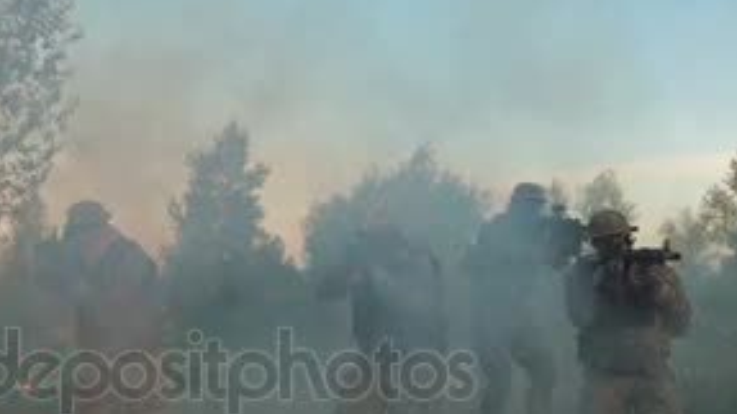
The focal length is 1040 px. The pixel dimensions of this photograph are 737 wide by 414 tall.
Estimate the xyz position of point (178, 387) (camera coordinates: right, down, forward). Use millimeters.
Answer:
(-2089, 1980, 11296)

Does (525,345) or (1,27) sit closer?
(525,345)

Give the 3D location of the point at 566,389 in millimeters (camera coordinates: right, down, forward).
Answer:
(2332, 2193, 12974)

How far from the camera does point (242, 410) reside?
11.0 meters

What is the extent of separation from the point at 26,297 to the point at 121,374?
351 inches

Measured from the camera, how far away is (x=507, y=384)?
906 cm

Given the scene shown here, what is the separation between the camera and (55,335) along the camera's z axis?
500 inches

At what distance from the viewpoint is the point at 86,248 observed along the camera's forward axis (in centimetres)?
704

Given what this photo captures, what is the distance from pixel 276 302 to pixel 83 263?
9757 mm

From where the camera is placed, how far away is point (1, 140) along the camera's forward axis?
38.5 feet

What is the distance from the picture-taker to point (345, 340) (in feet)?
52.7

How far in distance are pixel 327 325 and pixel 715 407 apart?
25.4ft

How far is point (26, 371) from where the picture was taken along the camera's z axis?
10417mm

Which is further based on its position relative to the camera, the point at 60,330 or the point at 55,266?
the point at 60,330

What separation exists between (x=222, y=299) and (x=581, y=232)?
873cm

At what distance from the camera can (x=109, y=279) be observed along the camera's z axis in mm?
7002

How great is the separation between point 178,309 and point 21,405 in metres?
5.90

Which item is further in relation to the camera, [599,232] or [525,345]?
[525,345]

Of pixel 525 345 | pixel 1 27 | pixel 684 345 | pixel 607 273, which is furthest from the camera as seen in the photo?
pixel 684 345

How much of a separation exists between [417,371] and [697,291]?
17520mm

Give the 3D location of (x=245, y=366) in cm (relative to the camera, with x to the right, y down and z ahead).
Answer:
(-157, 203, 1316)

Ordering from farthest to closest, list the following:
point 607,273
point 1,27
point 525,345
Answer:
point 1,27, point 525,345, point 607,273

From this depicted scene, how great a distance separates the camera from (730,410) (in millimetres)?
9920
